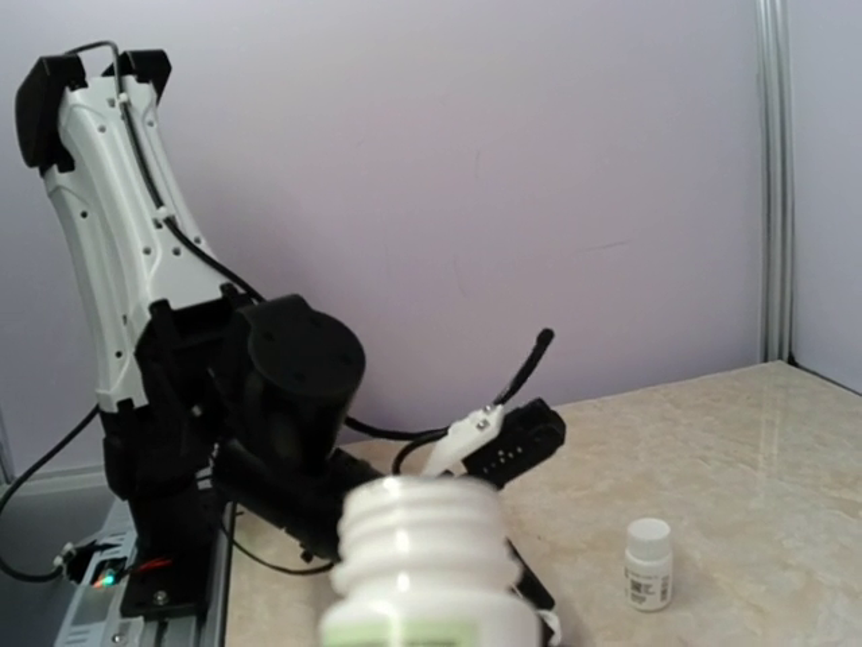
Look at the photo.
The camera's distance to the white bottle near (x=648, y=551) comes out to 430 millimeters.
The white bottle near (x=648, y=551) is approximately 31 millimeters in width.
